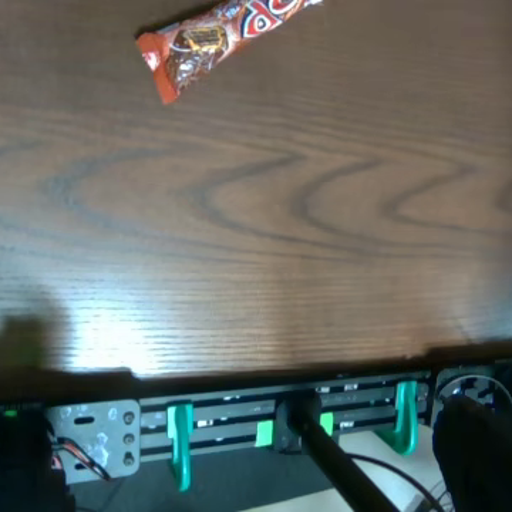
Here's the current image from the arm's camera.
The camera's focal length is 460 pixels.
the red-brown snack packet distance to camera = 34.8cm
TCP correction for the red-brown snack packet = 2.3cm to the left, then 5.9cm up
